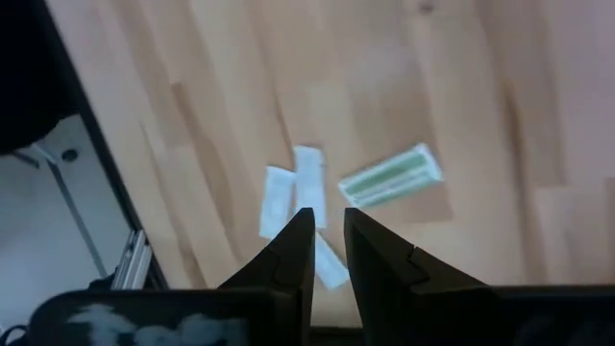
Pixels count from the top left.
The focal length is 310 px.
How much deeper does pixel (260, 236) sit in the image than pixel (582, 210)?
Pixel (260, 236) is farther by 8.6 centimeters.
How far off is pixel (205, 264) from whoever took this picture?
28.5 centimeters from the camera.
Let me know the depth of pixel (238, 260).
The camera is 26.7 centimeters from pixel (238, 260).
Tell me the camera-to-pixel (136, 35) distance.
About 23.6 centimeters from the camera.
